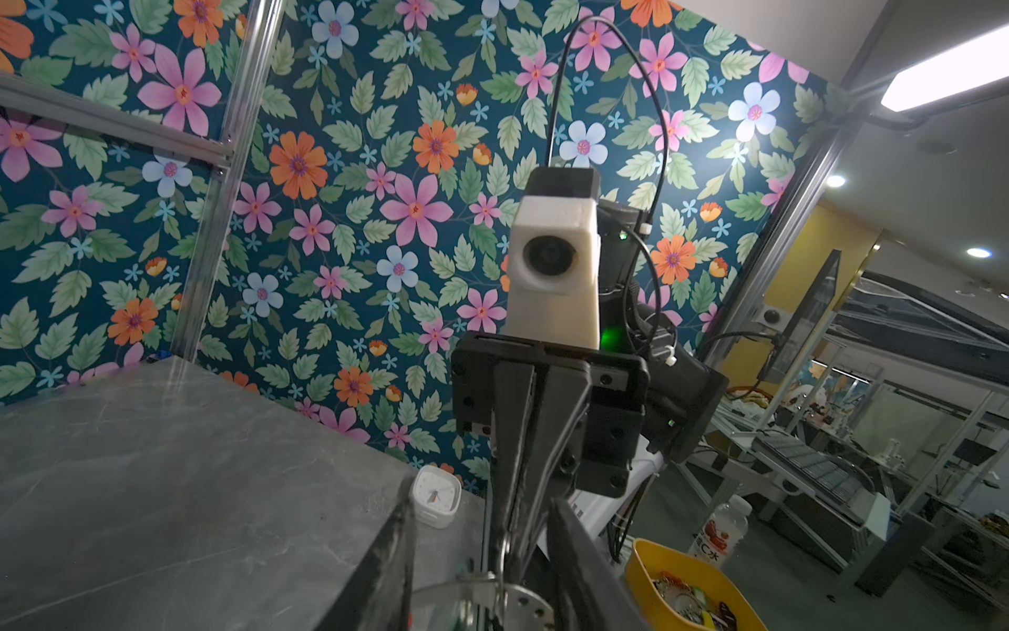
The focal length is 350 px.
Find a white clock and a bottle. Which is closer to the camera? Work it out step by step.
White clock: pixel (436, 491), depth ~ 64.9 cm
Bottle: pixel (723, 531), depth ~ 78.2 cm
Depths: 64.9 < 78.2
Closer: white clock
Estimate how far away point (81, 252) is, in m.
0.528
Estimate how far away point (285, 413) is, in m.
0.714
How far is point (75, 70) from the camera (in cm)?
44.3
